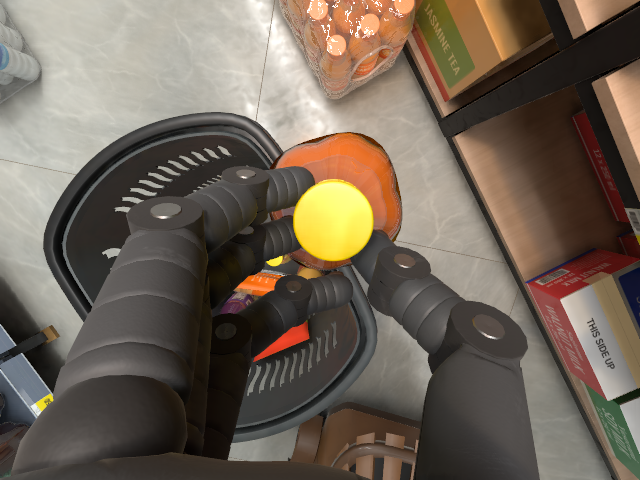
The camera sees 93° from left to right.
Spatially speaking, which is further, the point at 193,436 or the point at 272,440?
the point at 272,440

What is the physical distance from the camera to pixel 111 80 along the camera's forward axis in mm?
746

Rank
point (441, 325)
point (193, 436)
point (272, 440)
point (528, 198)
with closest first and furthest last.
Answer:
point (193, 436)
point (441, 325)
point (528, 198)
point (272, 440)

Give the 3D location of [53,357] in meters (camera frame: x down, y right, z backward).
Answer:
(0.343, -0.777, -0.887)

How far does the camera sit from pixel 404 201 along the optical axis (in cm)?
77.4

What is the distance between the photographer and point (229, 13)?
71.1 cm

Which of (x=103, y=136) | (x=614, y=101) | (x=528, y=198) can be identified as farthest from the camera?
(x=103, y=136)

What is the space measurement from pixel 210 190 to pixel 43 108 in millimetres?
995

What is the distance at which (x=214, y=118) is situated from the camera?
380mm

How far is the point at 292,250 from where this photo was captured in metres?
0.130

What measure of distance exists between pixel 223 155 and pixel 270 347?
36.3 cm

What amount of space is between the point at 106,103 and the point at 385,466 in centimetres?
103.8

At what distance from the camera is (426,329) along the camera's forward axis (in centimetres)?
9.4

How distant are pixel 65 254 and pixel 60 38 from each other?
0.651 meters

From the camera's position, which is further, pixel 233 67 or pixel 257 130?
pixel 233 67

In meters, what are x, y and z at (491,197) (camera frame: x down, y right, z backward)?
(-0.097, 0.390, -0.691)

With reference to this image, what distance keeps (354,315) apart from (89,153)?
800 mm

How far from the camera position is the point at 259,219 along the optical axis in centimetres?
10.8

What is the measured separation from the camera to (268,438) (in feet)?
2.989

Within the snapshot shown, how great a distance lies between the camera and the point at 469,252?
791 mm

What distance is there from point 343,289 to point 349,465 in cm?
64.5

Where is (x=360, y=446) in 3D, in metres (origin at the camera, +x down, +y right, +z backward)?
(0.413, 0.081, -0.608)

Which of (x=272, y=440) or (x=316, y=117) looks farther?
(x=272, y=440)
